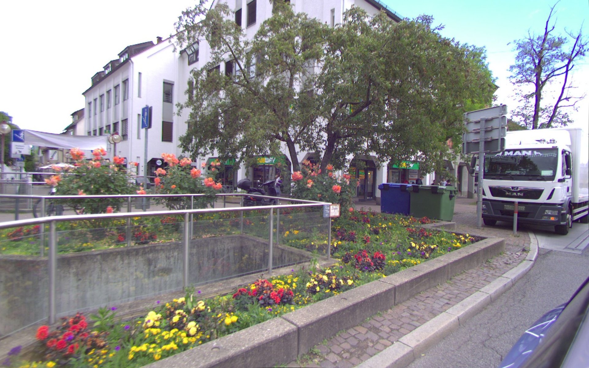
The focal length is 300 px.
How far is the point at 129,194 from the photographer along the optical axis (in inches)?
210

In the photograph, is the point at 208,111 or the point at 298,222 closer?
the point at 298,222

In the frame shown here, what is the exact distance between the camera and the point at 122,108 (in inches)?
1056

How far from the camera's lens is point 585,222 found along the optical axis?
12806 mm

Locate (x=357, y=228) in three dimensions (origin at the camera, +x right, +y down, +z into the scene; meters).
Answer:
(1.64, 1.14, 7.47)

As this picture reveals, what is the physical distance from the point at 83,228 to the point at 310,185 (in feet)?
16.9

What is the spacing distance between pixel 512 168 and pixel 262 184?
8.78m

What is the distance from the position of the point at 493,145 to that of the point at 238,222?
27.3ft

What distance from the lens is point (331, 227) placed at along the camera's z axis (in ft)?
24.3

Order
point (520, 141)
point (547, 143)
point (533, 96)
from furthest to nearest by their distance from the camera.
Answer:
point (533, 96) > point (520, 141) > point (547, 143)

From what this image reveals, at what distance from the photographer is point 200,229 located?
6879mm

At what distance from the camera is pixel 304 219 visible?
23.7 ft

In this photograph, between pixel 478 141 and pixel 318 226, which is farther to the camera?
pixel 478 141

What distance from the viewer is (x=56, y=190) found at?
575 cm

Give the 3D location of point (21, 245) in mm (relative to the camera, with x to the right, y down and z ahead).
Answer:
(-4711, 1096, 5340)

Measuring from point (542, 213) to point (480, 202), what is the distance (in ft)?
5.32

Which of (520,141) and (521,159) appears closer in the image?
(520,141)

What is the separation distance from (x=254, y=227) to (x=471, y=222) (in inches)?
327

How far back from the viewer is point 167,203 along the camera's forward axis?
6497mm

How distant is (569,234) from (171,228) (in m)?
11.7

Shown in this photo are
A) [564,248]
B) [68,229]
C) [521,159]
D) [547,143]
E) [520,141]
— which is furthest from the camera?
[521,159]

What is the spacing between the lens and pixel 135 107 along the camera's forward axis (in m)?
24.9

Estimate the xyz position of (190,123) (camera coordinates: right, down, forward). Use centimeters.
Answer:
(-298, -163, 905)
